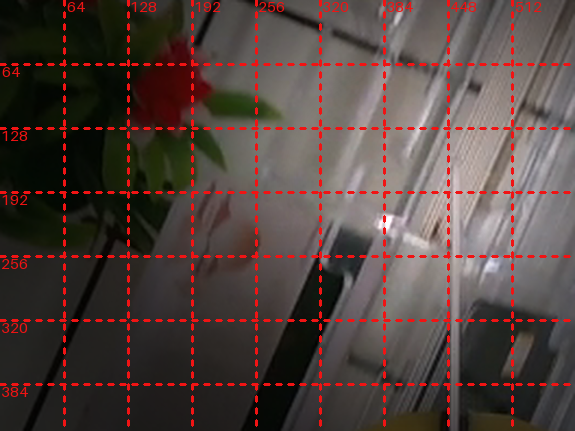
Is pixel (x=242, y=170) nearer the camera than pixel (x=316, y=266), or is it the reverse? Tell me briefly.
Pixel (x=316, y=266) is the nearer one.
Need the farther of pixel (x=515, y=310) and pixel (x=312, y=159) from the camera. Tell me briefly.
Pixel (x=312, y=159), it's more distant.
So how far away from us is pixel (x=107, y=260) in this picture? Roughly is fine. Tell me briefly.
I'd say 34 cm.
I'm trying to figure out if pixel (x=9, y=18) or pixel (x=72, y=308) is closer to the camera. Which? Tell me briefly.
Pixel (x=9, y=18) is the nearer one.
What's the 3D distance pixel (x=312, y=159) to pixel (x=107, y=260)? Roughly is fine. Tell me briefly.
Approximately 9 cm.
